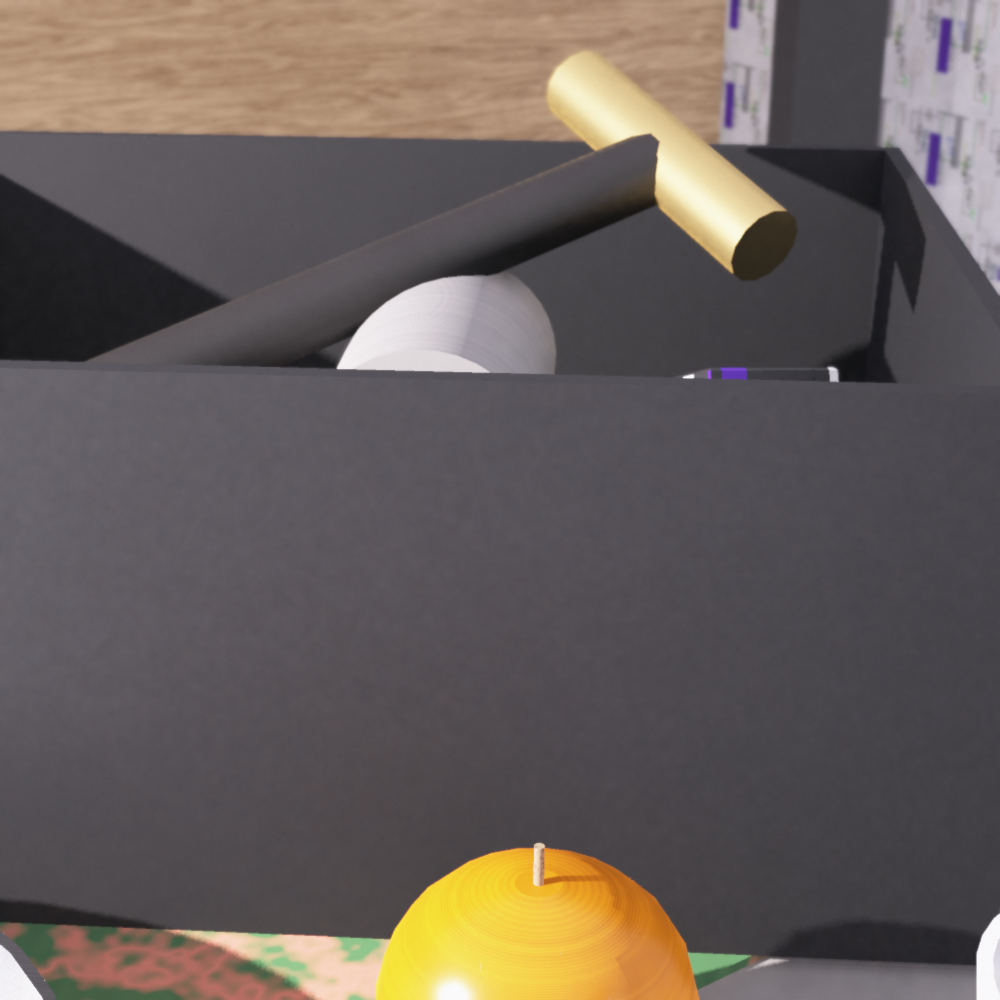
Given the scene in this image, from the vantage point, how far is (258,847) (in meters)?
0.51

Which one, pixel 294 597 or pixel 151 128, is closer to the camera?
pixel 294 597

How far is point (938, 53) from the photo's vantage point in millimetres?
4194

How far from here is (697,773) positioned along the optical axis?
0.49m

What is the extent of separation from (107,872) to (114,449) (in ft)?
0.43

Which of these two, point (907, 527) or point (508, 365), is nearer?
point (907, 527)

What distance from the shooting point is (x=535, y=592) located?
1.565 ft

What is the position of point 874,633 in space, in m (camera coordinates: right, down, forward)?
(0.098, 0.035, 0.475)

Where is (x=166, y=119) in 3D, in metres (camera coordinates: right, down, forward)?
(-0.760, -0.867, 4.144)

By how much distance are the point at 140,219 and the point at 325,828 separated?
1.089ft

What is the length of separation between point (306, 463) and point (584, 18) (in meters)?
4.33

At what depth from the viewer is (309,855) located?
513 millimetres

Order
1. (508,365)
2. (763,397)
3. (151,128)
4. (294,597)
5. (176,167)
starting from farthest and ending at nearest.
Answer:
1. (151,128)
2. (176,167)
3. (508,365)
4. (294,597)
5. (763,397)

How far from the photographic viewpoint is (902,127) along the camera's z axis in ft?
14.25

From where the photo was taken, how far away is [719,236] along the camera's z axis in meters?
0.59

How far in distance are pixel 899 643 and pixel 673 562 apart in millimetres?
63

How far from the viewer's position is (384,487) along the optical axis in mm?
468
